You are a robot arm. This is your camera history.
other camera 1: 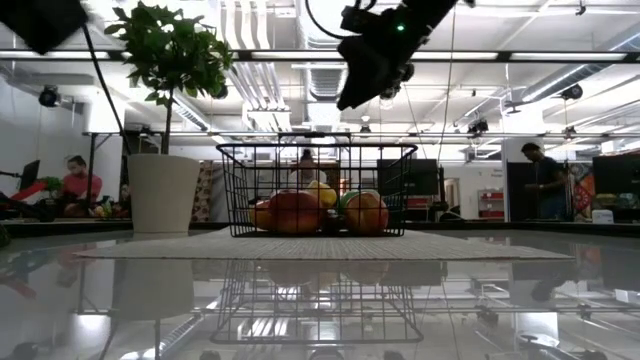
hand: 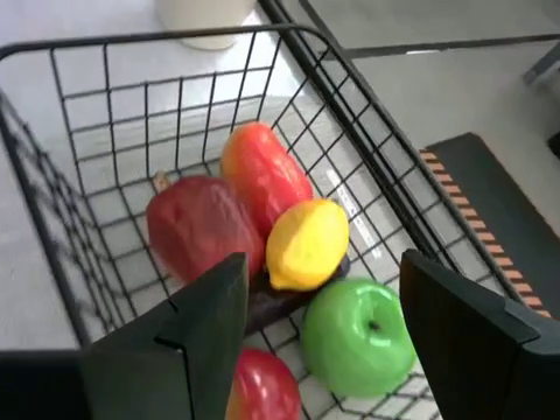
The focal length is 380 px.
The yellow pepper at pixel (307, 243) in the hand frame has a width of 2 in.
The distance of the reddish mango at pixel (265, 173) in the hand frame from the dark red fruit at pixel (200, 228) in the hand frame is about 3 in.
